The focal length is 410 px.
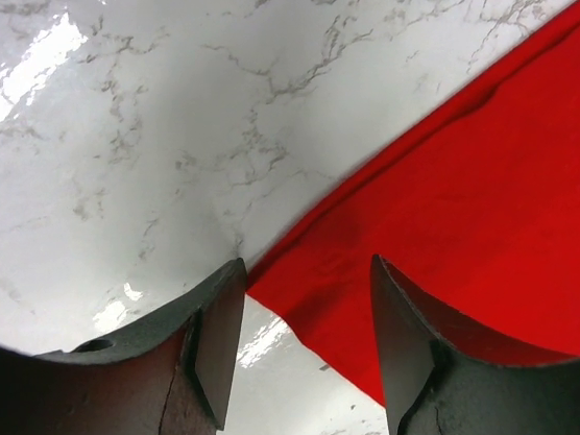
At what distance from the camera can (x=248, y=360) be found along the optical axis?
17.1 centimetres

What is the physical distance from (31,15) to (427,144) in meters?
0.131

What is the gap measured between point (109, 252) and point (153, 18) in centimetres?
7.4

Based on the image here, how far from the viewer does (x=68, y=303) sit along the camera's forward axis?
0.139 m

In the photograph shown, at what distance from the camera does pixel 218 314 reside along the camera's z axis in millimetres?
108

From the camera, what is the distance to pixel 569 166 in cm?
18.4

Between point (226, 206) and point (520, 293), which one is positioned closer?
point (226, 206)

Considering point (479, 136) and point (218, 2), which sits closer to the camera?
point (218, 2)

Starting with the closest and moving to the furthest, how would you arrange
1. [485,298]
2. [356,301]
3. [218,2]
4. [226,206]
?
[218,2], [226,206], [356,301], [485,298]

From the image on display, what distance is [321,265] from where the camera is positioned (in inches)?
6.43

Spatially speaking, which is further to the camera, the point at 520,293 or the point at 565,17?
the point at 520,293

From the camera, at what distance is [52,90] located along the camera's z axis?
0.114 m

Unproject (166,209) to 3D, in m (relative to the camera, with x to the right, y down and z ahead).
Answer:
(-0.041, -0.003, 0.137)

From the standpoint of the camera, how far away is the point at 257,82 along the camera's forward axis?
0.426 ft

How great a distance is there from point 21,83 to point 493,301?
0.215 metres

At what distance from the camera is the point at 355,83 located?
0.139 metres

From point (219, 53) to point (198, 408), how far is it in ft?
0.318

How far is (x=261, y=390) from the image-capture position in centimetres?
18.0

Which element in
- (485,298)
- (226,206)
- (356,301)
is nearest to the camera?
(226,206)

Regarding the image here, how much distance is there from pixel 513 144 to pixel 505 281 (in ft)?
0.238

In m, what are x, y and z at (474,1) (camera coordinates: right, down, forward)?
(0.065, -0.077, 0.141)

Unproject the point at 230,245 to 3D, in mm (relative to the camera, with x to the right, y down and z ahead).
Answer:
(-21, 10, 149)

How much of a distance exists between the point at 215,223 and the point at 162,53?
5.6 cm
